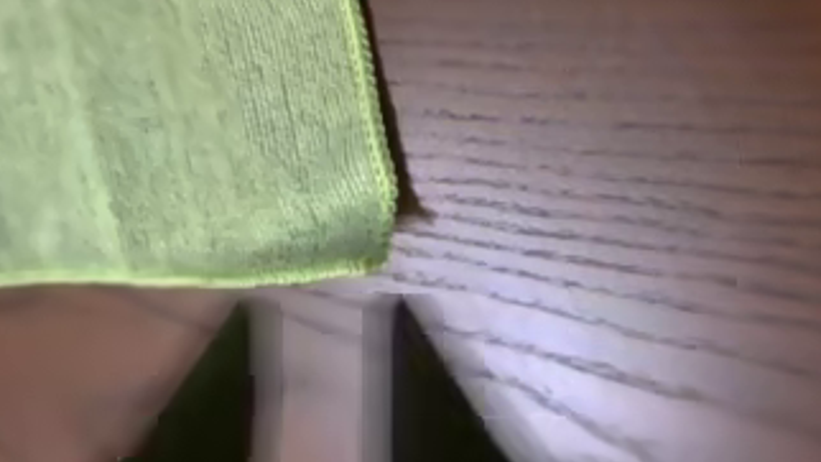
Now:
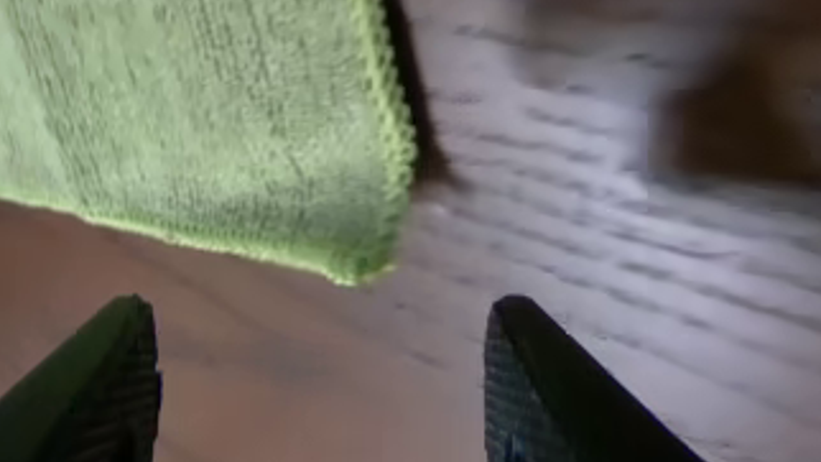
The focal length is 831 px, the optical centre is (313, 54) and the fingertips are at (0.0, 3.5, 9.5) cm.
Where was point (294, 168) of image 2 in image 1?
[311, 216]
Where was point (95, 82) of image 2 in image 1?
[156, 173]
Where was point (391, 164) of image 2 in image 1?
[383, 201]
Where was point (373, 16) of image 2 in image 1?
[373, 106]
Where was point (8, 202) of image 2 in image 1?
[53, 284]
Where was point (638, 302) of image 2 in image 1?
[536, 276]
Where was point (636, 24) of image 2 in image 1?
[528, 100]
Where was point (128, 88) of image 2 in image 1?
[184, 174]
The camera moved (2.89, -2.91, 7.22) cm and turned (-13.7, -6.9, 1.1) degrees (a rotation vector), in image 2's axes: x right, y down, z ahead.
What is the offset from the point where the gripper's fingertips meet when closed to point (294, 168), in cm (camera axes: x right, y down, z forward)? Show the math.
Match in image 1: (311, 216)
Lens distortion: small
Without the rotation = (311, 216) rotated by (13.7, 6.9, -1.1) degrees = (412, 15)
Parallax in y = 15 - 168 = -153 px
Pixels from centre = 15 - 54 = -39 px
Depth = (focal length * move down - pixels from centre * move ahead) / parallax = (831 * (-2.91) - (-39) * 7.22) / (-153) = (-2418.21 - (-281.58)) / (-153) = -2136.63 / (-153) = 14.0 cm
Right of the camera = (x - centre x) * depth / focal length = (294 - 313) * 14.0 / 831 = -0.3 cm
Down from the camera = (y - centre y) * depth / focal length = (168 - 54) * 14.0 / 831 = 1.9 cm
From the fingertips = (right, down, depth) - fingertips = (-0.3, 1.9, 14.0) - (0.0, 3.5, 9.5) = (-0.3, -1.6, 4.5) cm
Would closing now pinch that exact spot? no
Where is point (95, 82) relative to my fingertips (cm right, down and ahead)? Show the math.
Match in image 1: (156, 173)
Lens distortion: small
Without the rotation = (156, 173) rotated by (13.7, 6.9, -1.1) degrees = (259, -25)
Parallax in x = 259 - 95 = 164 px
Pixels from centre = 259 - 313 = -54 px
Depth = (focal length * move right - pixels from centre * move ahead) / parallax = (831 * 2.89 - (-54) * 7.22) / 164 = (2401.59 - (-389.88)) / 164 = 2791.47 / 164 = 17.0 cm
Right of the camera = (x - centre x) * depth / focal length = (95 - 313) * 17.0 / 831 = -4.5 cm
Down from the camera = (y - centre y) * depth / focal length = (82 - 54) * 17.0 / 831 = 0.6 cm
From the fingertips = (right, down, depth) - fingertips = (-4.5, 0.6, 17.0) - (0.0, 3.5, 9.5) = (-4.5, -2.9, 7.5) cm
Would closing now pinch that exact spot? no
